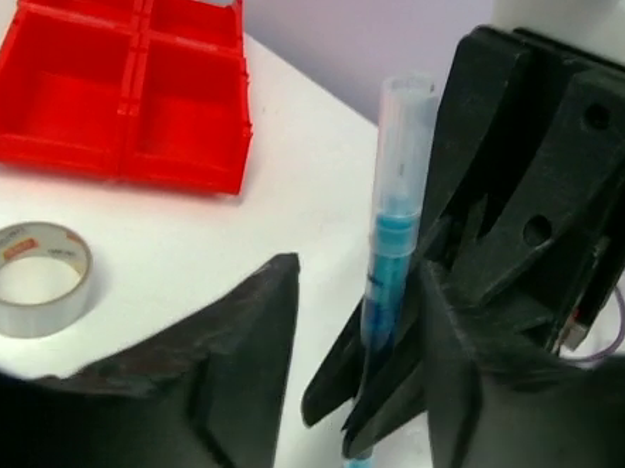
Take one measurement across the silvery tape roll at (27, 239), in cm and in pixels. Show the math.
True size ≈ 9.5 cm
Edges: (30, 222), (30, 337)
Size in the image = 337 - 222 = 115 px
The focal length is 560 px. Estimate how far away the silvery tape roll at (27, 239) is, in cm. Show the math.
Depth = focal length × true size / size in the image = 560 × 9.5 / 115 = 46.3 cm
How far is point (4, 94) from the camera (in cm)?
51.9
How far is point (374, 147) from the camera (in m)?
0.783
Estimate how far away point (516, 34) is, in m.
0.168
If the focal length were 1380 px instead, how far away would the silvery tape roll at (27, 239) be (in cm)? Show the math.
Depth = focal length × true size / size in the image = 1380 × 9.5 / 115 = 114.0 cm
